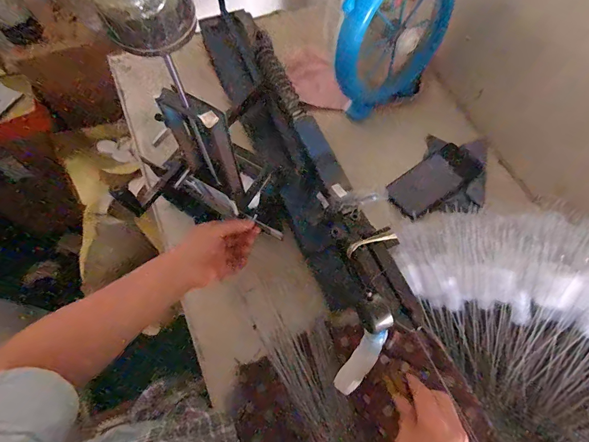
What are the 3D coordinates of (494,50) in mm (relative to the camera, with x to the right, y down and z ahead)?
(345, -291, 581)

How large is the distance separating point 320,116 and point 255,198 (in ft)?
0.86

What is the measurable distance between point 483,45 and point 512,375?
0.54 metres

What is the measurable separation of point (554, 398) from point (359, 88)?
0.57 m

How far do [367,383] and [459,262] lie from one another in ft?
0.65

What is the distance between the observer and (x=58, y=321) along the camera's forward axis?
1.175 feet

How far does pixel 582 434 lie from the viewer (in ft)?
1.21

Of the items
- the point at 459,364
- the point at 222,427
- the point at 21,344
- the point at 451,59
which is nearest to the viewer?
the point at 21,344

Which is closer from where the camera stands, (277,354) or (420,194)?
(277,354)

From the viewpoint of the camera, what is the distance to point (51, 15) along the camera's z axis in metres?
0.91

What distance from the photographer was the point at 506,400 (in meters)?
0.40

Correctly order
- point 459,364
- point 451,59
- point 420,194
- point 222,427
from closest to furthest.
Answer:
point 222,427 < point 459,364 < point 420,194 < point 451,59

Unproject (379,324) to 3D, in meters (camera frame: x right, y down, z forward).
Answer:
(0.087, 0.107, 0.336)

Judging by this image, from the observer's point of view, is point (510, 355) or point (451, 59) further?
point (451, 59)

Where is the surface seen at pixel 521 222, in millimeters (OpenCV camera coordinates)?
(310, 3, 447)

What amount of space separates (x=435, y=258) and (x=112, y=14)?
39.1 cm

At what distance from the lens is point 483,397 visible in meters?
0.41

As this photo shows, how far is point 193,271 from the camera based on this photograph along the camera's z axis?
434 mm

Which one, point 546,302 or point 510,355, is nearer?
point 546,302

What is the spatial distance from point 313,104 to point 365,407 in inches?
20.26

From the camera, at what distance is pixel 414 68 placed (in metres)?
0.63

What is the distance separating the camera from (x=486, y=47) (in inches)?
23.25

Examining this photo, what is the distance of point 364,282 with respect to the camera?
1.206 feet
